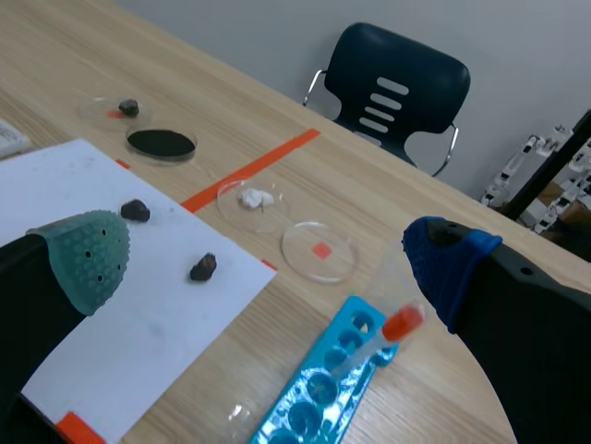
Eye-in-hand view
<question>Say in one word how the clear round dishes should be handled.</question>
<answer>Gently</answer>
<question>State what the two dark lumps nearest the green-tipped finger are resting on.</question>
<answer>The two dark lumps are on or at the edge of the white sheet of paper.</answer>
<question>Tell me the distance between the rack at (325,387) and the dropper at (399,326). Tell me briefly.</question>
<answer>Somewhere around 7.9cm.</answer>
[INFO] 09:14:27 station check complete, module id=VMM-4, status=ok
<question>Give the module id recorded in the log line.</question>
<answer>The module id is VMM-4.</answer>
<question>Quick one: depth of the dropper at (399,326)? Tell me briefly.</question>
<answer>Close to 18.1cm.</answer>
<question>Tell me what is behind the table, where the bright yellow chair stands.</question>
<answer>The chair is dark, not yellow.</answer>
